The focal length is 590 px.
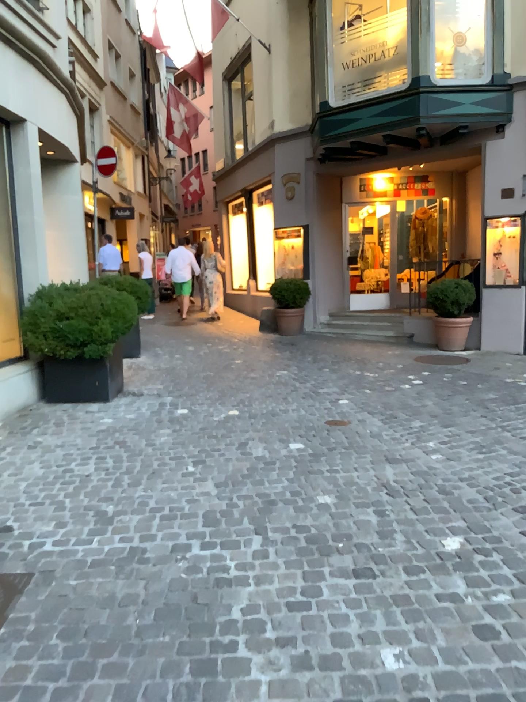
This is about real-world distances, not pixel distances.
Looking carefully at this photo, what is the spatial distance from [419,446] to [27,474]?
2.60m

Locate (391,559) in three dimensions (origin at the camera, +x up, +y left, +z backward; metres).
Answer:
(-0.95, -0.57, -2.58)

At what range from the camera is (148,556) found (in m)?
2.63

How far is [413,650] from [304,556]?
2.33ft

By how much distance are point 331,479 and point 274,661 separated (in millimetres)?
1642

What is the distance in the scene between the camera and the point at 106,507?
124 inches

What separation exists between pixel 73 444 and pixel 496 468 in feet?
9.36

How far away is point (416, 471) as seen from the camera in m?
3.65

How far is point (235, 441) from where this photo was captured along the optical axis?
427 cm

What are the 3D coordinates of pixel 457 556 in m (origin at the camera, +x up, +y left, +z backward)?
(-0.94, -0.87, -2.60)

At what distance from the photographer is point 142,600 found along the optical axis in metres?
2.30

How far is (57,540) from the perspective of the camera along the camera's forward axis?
2.81 metres

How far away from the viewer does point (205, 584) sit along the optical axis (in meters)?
2.41

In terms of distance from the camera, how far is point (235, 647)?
6.62 ft

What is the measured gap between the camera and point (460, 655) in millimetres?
1956

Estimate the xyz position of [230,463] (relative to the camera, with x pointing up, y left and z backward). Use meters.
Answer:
(-0.78, 0.21, -3.83)
